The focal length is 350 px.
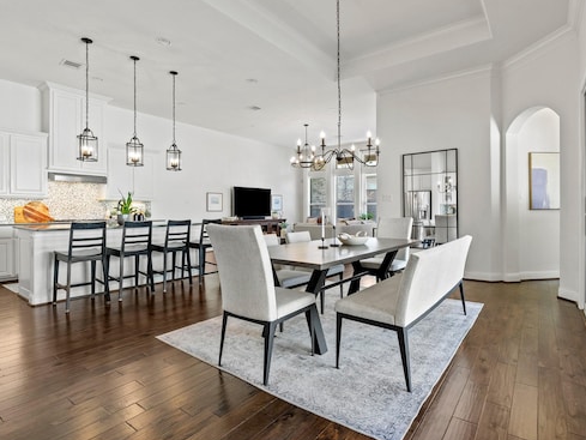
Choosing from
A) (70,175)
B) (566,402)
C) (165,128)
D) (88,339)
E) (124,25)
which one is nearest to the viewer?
(566,402)

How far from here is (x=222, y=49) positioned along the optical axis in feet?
14.5

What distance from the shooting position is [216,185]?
9.34 meters

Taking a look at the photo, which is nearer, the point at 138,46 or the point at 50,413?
the point at 50,413

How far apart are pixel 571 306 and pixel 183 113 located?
740 cm

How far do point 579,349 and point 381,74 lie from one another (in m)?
4.15

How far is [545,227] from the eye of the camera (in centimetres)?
490

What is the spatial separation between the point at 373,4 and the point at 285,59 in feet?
4.46

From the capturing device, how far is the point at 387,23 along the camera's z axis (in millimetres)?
4153

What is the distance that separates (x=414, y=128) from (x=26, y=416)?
17.8 ft

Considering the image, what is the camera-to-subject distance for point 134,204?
7620mm

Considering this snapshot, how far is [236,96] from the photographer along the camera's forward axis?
6.40m

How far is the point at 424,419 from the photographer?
178cm

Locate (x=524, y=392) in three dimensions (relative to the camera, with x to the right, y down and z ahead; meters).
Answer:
(1.36, 1.01, 1.97)

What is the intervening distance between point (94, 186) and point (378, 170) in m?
5.44

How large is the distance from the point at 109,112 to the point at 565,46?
24.9 ft

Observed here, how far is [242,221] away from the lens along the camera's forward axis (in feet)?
30.3

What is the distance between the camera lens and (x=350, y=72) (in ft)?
17.3

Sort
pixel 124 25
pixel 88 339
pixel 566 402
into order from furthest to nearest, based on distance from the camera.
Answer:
pixel 124 25
pixel 88 339
pixel 566 402

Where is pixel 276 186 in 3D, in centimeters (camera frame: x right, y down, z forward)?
(-50, -109, 1118)

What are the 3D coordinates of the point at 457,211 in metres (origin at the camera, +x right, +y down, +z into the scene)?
(2.48, -0.13, 5.08)

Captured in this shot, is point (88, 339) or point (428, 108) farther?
point (428, 108)

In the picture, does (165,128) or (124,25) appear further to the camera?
(165,128)
